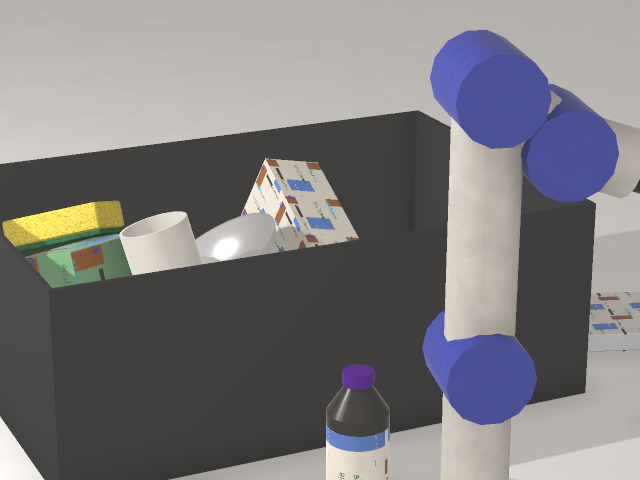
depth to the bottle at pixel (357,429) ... 1.69 metres
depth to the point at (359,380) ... 1.69 metres
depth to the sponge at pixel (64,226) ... 1.94 metres
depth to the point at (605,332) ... 2.08 metres
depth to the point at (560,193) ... 1.50 metres
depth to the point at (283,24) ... 3.66 metres
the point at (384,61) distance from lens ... 3.37 metres
